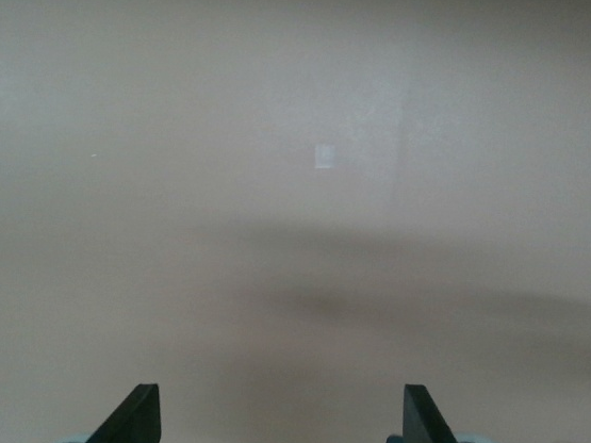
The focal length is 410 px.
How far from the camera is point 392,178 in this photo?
527 mm

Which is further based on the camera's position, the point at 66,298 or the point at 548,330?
the point at 66,298

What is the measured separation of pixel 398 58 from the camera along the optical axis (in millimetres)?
506

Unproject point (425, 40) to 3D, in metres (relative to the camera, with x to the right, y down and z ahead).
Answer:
(0.157, -0.217, 0.499)

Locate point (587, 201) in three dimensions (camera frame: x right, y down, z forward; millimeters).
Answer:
(359, -24, 494)

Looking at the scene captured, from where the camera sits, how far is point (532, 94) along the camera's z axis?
0.487 meters

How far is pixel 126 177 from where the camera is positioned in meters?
0.583

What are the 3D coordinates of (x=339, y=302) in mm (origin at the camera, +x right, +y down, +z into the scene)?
(60, 111, 559)

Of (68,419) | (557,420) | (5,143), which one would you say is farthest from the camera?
(68,419)

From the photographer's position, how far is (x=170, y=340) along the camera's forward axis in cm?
60.4

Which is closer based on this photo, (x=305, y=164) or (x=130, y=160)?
(x=305, y=164)

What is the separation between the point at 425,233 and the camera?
530 millimetres

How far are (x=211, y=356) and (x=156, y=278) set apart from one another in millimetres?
138

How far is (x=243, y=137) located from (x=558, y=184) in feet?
1.315

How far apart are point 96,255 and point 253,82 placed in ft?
1.098

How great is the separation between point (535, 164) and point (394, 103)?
0.188 meters

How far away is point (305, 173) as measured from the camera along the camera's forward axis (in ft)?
1.784

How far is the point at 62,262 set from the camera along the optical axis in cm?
61.5

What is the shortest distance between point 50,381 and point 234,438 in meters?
0.305

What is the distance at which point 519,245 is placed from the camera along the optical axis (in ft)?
1.684

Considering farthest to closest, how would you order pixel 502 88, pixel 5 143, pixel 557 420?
pixel 5 143 → pixel 557 420 → pixel 502 88

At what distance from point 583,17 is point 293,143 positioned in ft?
1.195

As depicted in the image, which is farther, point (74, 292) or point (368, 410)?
point (74, 292)
